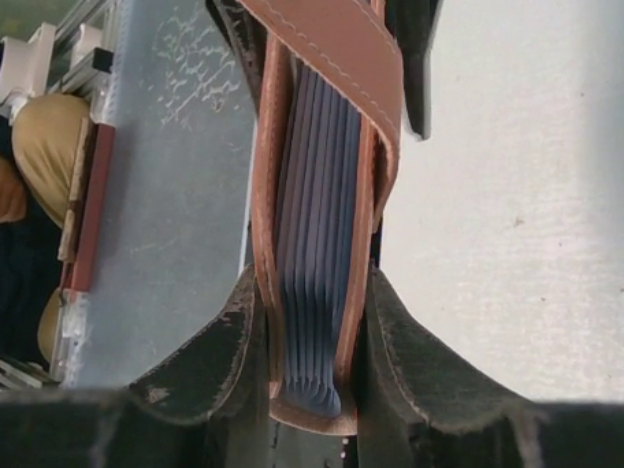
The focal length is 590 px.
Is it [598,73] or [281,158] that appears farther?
[598,73]

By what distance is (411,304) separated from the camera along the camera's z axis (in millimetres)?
305

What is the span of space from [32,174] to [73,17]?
249mm

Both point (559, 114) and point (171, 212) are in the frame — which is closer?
point (559, 114)

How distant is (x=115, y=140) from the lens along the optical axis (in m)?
0.708

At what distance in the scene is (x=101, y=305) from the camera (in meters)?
0.654

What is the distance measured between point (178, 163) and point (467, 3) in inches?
12.84

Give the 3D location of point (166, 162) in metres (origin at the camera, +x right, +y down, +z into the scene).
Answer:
(-0.142, -0.070, 0.576)

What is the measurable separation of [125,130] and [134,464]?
693 millimetres

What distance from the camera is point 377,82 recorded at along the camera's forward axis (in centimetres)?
11.3

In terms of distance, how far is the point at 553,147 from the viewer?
25.3 cm

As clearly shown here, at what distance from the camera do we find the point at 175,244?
53.1 cm

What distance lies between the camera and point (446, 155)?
11.83 inches

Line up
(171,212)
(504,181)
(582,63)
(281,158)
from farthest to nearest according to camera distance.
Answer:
(171,212) → (504,181) → (582,63) → (281,158)

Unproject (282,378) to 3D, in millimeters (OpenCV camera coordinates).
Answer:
(-6, 28, 118)

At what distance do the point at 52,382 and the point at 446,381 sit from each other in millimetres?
765

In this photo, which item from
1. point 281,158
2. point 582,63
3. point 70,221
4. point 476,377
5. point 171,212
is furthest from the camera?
point 70,221

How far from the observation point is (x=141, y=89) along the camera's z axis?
667 mm

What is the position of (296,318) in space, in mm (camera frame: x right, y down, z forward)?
(-3, 16, 116)

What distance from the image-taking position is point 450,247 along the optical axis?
0.290 metres

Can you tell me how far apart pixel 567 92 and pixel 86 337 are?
0.587 metres

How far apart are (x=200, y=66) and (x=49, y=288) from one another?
648 mm

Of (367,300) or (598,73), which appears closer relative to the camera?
(367,300)
